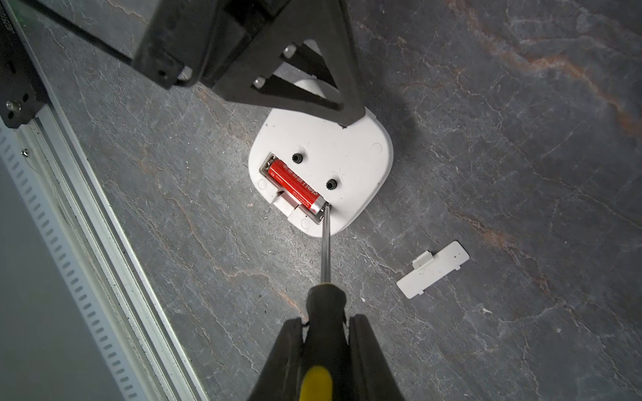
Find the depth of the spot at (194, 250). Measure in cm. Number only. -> 25.6
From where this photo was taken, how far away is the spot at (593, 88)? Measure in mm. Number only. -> 155
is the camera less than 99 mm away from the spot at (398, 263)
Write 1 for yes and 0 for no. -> 0
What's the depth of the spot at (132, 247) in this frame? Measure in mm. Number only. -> 278
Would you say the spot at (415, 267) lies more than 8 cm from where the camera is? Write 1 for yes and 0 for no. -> 1
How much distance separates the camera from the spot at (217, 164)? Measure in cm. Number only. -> 23.3
